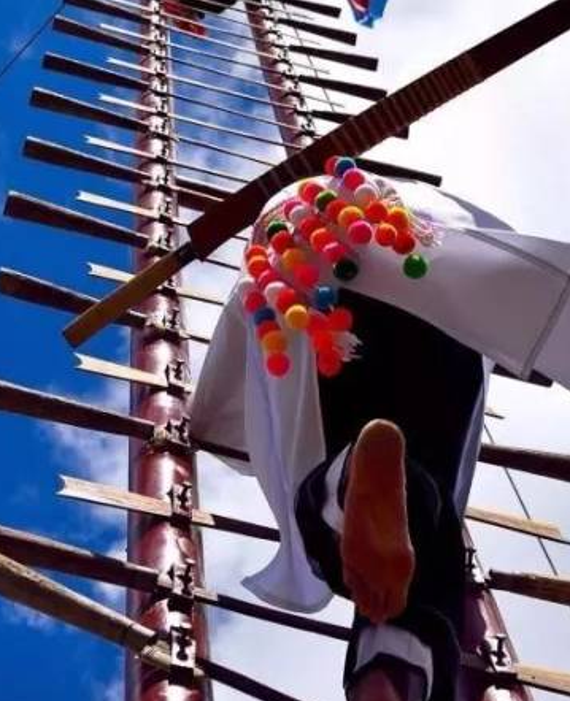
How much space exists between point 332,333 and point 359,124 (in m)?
0.76

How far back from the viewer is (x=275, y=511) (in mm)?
2954

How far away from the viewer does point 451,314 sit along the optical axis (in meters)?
2.92

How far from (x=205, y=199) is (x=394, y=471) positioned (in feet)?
10.6

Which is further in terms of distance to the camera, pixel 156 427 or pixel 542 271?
pixel 156 427

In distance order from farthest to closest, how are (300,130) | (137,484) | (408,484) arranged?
(300,130) → (137,484) → (408,484)

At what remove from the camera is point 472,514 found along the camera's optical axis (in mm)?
3723

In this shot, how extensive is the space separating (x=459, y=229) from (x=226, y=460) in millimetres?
870

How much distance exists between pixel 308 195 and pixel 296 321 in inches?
14.8

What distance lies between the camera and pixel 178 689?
9.08 feet

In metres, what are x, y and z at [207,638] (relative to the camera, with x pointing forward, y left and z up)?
(3.02, 0.16, -0.61)

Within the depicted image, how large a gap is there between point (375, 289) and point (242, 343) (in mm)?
448

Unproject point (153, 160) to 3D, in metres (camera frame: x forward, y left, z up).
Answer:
(5.64, 0.54, 0.77)

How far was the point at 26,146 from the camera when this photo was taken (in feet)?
18.1

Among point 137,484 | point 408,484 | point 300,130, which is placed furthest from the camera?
point 300,130

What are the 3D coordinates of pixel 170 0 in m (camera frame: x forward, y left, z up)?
(7.85, 0.66, 2.00)

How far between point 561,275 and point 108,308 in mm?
1153

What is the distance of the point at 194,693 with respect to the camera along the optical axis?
2764 mm

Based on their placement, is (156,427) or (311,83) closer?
(156,427)

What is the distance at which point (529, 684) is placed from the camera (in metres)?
3.12

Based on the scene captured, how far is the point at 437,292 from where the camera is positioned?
294cm

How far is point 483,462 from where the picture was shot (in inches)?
154

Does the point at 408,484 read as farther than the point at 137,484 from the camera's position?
No
